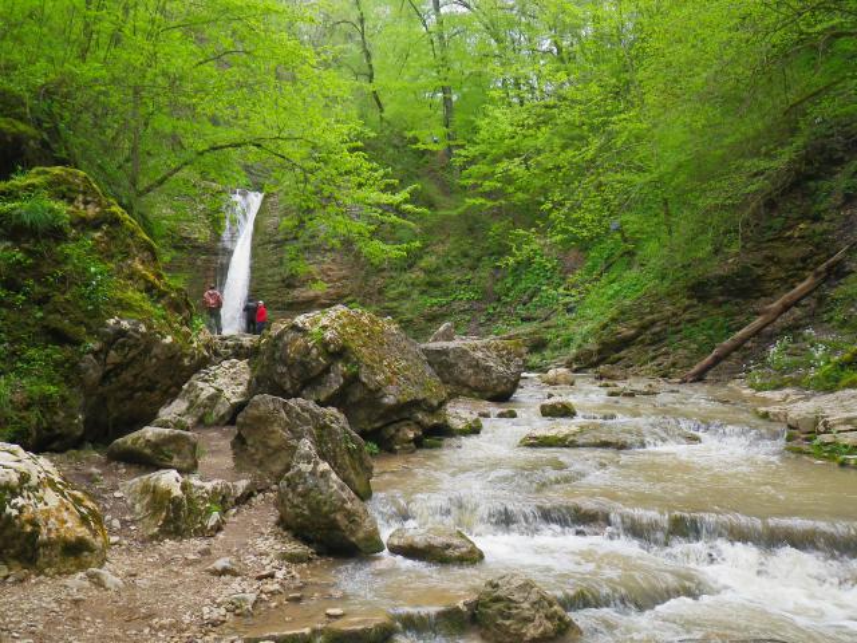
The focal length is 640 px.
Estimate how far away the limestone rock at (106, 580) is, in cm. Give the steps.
Endpoints: (85, 571), (123, 587)
Actual size ≈ 26.4 cm
Size in pixels = √((123 - 85)² + (587 - 571)²) = 41 px
Depth = focal length · actual size / size in pixels = 640 · 26.4 / 41 = 412.1 cm
